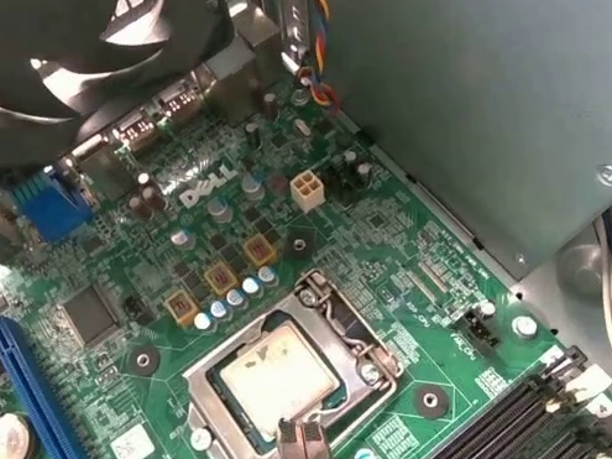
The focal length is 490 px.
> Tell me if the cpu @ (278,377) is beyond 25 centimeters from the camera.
No.
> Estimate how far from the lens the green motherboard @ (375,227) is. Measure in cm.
About 19.7 centimeters.
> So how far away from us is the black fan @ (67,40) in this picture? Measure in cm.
About 13.0 centimeters.
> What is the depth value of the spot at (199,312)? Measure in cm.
About 17.9 centimeters.
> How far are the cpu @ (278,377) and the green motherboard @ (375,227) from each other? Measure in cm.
About 7.0 centimeters.
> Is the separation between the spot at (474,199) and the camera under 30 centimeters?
Yes.
